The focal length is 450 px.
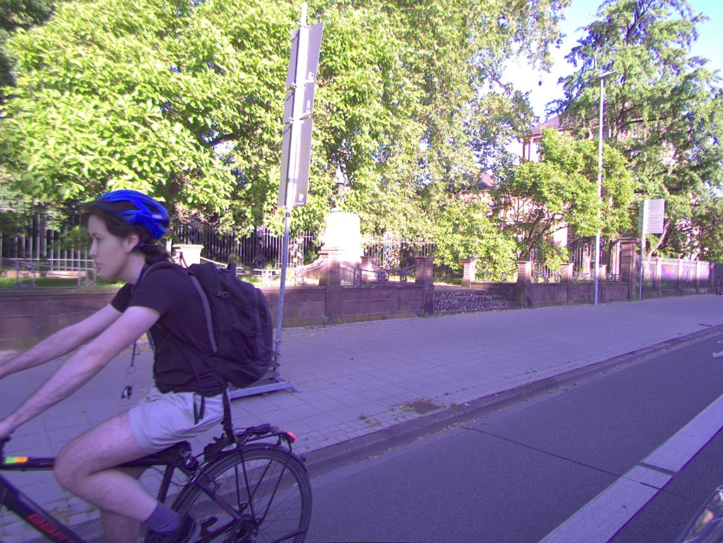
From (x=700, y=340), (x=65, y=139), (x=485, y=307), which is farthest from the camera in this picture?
(x=485, y=307)

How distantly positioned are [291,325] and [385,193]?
18123mm

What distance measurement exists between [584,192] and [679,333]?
742 cm

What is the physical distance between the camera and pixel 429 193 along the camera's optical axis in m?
38.6

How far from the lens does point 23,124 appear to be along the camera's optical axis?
5733 mm

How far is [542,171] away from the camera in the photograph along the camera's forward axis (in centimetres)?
1728

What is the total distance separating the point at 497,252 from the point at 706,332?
7.93 meters

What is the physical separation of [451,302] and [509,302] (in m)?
2.83

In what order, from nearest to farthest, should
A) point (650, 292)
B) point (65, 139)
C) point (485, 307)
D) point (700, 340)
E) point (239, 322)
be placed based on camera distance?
point (65, 139), point (239, 322), point (700, 340), point (485, 307), point (650, 292)

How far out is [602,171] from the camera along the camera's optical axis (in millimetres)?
18811

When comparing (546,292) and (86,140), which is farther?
(546,292)

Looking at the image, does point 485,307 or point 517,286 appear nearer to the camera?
point 485,307

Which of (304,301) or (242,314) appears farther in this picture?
(304,301)

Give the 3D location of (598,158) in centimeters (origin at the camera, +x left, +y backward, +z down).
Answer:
(-923, -1728, -423)

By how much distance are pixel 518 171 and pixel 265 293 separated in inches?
520

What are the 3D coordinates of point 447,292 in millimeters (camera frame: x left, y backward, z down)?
(-2603, -13578, 617)

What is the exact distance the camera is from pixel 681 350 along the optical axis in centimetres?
840

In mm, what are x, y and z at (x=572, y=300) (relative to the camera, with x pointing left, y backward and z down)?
(-7781, -16384, 1013)

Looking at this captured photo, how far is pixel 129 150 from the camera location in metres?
5.48

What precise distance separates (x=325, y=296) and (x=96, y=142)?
501 cm

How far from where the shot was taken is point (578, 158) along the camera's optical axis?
685 inches

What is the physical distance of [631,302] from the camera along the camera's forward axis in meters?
17.9

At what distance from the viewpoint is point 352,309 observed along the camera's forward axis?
9.83m
